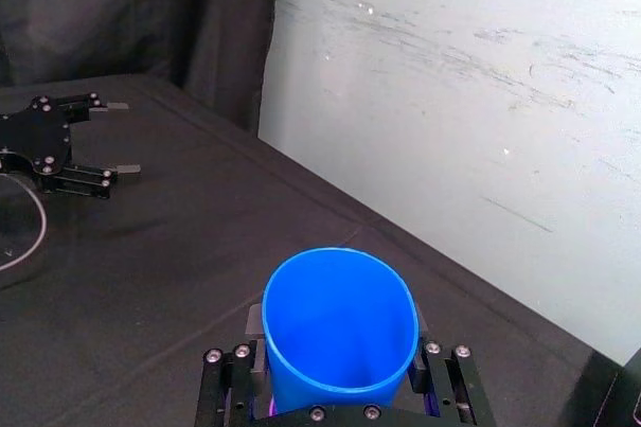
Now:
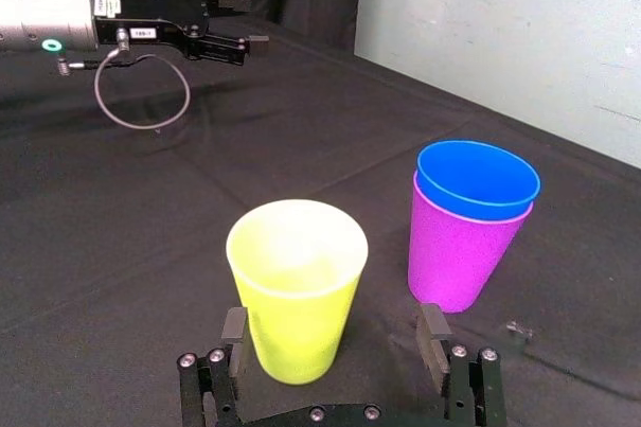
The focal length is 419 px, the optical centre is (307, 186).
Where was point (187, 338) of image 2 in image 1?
out of view
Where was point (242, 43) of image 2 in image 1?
[107, 178]
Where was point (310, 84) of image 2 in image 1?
[202, 178]
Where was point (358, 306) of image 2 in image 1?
out of view
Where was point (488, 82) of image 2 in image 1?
[389, 159]
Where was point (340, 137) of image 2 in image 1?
[222, 258]
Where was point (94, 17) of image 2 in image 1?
out of view
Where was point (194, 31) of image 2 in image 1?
[48, 165]
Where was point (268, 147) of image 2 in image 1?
[139, 277]
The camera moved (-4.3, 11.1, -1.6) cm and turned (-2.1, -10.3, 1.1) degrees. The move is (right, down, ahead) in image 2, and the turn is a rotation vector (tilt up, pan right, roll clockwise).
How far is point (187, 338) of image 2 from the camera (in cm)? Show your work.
Match in image 1: out of view, so can't triangulate
Depth by eye ≈ 24.1 cm
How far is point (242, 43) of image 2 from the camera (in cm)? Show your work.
Match in image 1: (107, 178)
Lens distortion: small
With the camera's turn undone = (107, 178) rotated by (2.1, 10.3, -1.1) degrees = (193, 167)
Parallax in y = 167 - 43 = 124 px
Pixels from centre = 167 - 186 = -19 px
Depth = (focal length · move down - pixels from centre · move ahead) / parallax = (419 · 11.1 - (-19) · (-1.6)) / 124 = (4650.9 - 30.4) / 124 = 4620.5 / 124 = 37.3 cm
